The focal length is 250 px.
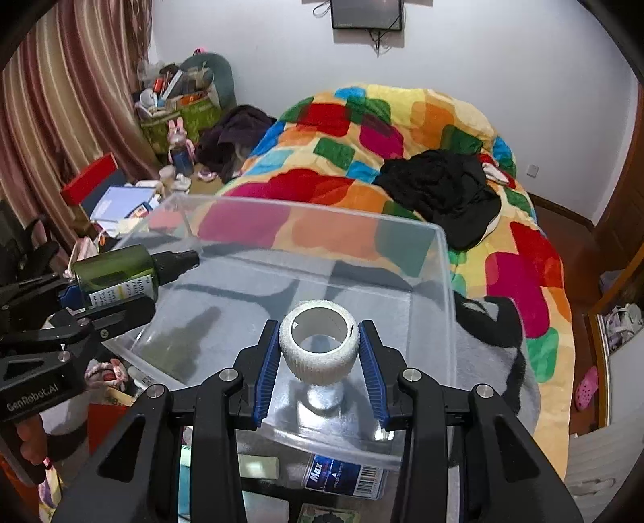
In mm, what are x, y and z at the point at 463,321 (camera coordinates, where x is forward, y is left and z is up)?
(180, -124, -46)

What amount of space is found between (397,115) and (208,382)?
0.786 meters

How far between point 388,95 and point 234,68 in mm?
1349

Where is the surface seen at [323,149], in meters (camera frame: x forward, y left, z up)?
(0.583, -0.018, 0.297)

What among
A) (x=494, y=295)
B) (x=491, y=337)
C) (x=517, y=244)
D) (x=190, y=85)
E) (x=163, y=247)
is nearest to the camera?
(x=491, y=337)

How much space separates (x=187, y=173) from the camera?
0.945 meters

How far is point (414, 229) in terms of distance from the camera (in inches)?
6.92

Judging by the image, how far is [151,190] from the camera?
0.711 meters

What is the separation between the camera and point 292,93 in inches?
53.87

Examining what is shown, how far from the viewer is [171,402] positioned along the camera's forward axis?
62mm

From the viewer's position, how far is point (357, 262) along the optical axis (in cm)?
21.5

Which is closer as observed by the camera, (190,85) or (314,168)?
(314,168)

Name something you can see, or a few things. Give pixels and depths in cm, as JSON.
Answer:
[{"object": "blue box", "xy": [342, 479], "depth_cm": 10.9}, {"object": "bin", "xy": [443, 250], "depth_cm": 15.3}]

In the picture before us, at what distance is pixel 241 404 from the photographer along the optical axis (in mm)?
66

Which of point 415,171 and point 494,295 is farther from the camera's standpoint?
point 415,171

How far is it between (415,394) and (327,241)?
156 millimetres

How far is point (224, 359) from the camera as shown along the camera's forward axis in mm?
179

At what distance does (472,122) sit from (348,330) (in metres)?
0.808
